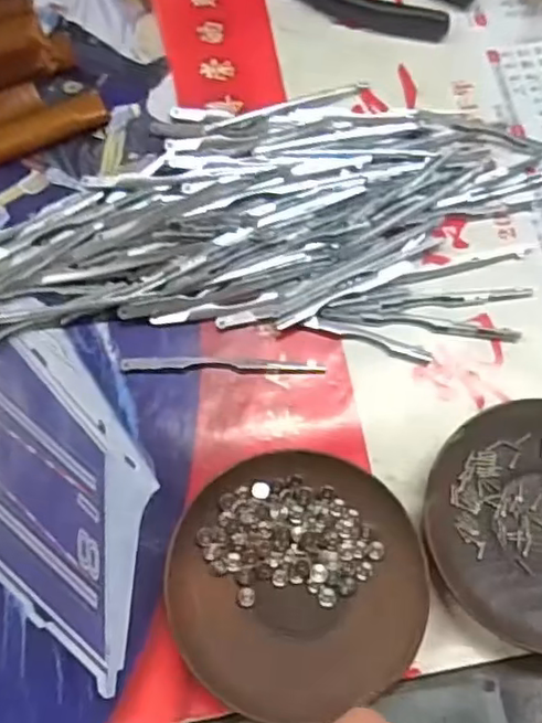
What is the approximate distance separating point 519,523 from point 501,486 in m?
0.019

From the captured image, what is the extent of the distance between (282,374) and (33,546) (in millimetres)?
146

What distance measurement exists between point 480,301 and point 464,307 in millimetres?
10

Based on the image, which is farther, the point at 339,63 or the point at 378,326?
the point at 339,63

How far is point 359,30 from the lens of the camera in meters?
0.436

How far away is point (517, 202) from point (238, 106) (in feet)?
0.559

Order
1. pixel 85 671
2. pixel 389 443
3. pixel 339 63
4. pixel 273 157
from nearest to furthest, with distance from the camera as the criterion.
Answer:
1. pixel 85 671
2. pixel 389 443
3. pixel 273 157
4. pixel 339 63

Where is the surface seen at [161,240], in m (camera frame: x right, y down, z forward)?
(-0.058, -0.064, 0.366)

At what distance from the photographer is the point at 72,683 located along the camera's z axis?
0.298m

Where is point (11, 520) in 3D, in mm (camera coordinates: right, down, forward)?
(-124, 76, 324)

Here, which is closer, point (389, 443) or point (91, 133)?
point (389, 443)

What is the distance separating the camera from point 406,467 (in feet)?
1.111

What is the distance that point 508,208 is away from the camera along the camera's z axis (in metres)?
0.393

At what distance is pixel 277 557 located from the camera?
1.027 ft

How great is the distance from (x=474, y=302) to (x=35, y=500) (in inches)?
9.70

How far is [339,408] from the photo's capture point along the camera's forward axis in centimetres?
35.0

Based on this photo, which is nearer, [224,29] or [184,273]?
[184,273]

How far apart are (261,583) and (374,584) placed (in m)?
0.052

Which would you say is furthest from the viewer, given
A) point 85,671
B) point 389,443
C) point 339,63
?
point 339,63

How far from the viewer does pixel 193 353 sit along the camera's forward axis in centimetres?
35.4

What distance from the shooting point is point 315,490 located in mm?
323

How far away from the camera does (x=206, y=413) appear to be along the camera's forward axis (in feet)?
1.130

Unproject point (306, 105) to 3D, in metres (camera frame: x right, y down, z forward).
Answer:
(0.021, -0.149, 0.409)
